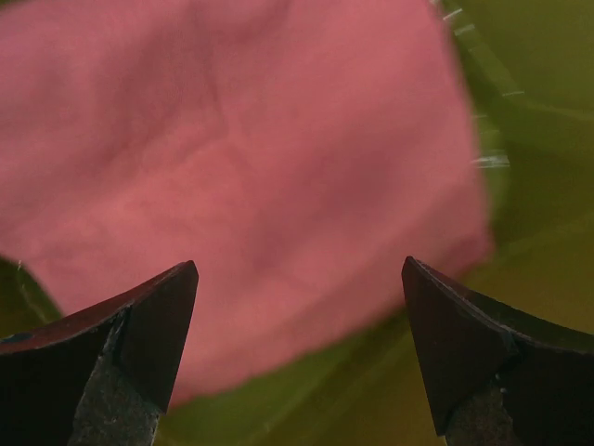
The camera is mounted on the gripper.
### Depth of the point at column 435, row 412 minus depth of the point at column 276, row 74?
-108 millimetres.

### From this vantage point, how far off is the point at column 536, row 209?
248 millimetres.

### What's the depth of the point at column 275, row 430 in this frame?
255 millimetres.

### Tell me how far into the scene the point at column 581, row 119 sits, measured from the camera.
222 millimetres.

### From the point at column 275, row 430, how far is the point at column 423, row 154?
218 millimetres.

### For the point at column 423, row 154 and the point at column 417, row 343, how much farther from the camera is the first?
116 millimetres.

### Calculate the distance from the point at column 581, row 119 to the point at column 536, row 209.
61 millimetres.

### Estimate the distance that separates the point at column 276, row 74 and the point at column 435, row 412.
194 millimetres.

